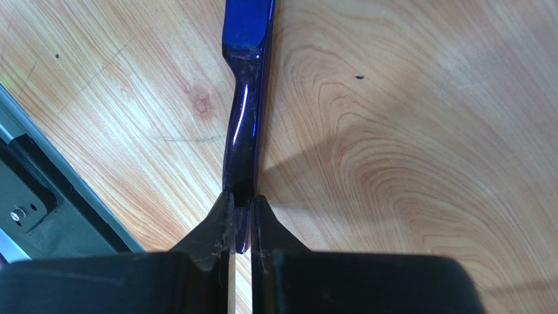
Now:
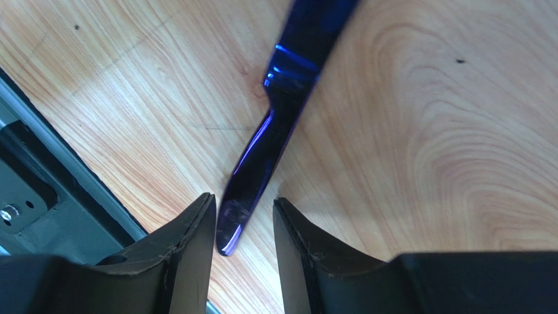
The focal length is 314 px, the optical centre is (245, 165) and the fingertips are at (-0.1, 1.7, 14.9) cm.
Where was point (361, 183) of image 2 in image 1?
[298, 190]
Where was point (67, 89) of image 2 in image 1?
[55, 107]
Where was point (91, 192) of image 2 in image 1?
[85, 197]
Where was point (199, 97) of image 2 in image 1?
[155, 113]
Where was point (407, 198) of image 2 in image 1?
[340, 204]
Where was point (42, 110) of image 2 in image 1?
[39, 125]
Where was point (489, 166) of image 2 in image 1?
[406, 174]
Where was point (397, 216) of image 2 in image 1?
[334, 222]
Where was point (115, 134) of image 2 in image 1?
[96, 146]
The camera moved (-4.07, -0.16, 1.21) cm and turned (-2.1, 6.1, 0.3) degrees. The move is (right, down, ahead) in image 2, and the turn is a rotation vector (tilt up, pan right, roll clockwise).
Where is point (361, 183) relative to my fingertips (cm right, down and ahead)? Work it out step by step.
Same point in image 1: (298, 190)
Lens distortion: small
Without the rotation = (298, 190) rotated by (2.1, -6.1, -0.3) degrees = (264, 178)
Shift in x = 264 − 361 = -97 px
Pixels from centre = 264 − 245 = 19 px
Depth = (focal length × move right − pixels from centre × move ahead) ÷ shift = (314 × (-4.07) − 19 × 1.21) ÷ (-97) = (-1277.98 − 22.99) ÷ (-97) = -1300.97 ÷ (-97) = 13.4 cm
Right of the camera = (x − centre x) × depth ÷ focal length = (361 − 245) × 13.4 ÷ 314 = 5.0 cm
Down from the camera = (y − centre y) × depth ÷ focal length = (183 − 165) × 13.4 ÷ 314 = 0.8 cm
From the fingertips = (right, down, depth) − fingertips = (5.0, 0.8, 13.4) − (-0.1, 1.7, 14.9) = (5.1, -0.9, -1.5) cm
Is that point where the fingertips would close? no
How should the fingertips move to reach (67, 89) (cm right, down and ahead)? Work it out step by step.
Same point in image 1: (55, 107)
Lens distortion: small
Without the rotation = (55, 107) rotated by (2.1, -6.1, -0.3) degrees = (4, 91)
Shift in x = 4 − 67 = -63 px
Pixels from centre = 4 − 245 = -241 px
Depth = (focal length × move right − pixels from centre × move ahead) ÷ shift = (314 × (-4.07) − (-241) × 1.21) ÷ (-63) = (-1277.98 − (-291.61)) ÷ (-63) = -986.37 ÷ (-63) = 15.7 cm
Right of the camera = (x − centre x) × depth ÷ focal length = (67 − 245) × 15.7 ÷ 314 = -8.9 cm
Down from the camera = (y − centre y) × depth ÷ focal length = (89 − 165) × 15.7 ÷ 314 = -3.8 cm
From the fingertips = (right, down, depth) − fingertips = (-8.9, -3.8, 15.7) − (-0.1, 1.7, 14.9) = (-8.8, -5.5, 0.8) cm
Is that point where the fingertips would close? no
